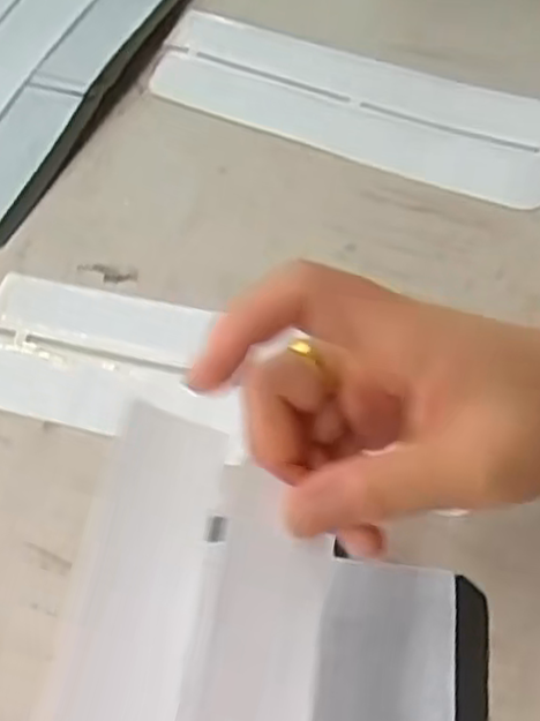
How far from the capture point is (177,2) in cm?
47.9

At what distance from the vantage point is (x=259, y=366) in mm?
229

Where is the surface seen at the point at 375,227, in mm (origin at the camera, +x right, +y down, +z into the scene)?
(47, -59, 380)

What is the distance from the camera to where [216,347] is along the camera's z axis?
0.687 feet

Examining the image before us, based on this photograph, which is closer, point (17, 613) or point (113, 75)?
point (17, 613)

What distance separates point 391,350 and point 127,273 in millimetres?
181

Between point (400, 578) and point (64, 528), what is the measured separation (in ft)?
0.416

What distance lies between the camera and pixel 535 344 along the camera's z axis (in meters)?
0.236

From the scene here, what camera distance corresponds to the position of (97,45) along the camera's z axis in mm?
448

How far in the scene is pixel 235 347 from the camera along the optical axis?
0.691 ft

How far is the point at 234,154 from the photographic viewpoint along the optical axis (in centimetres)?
41.0

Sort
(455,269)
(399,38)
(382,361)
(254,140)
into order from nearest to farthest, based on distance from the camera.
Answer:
1. (382,361)
2. (455,269)
3. (254,140)
4. (399,38)

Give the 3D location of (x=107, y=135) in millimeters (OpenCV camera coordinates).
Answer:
(-84, -115, 421)

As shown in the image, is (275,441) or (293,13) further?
(293,13)

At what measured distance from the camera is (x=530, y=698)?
0.261 m

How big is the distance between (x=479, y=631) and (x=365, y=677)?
4.2 cm

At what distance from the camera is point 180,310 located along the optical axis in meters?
0.355

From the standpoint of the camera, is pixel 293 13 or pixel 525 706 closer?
pixel 525 706

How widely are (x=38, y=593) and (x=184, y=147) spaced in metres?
0.239

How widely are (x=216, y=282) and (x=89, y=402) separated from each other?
8.0 centimetres

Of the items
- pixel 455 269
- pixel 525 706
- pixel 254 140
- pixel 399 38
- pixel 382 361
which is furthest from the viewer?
pixel 399 38

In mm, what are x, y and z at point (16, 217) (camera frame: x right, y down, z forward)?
(-124, -69, 390)
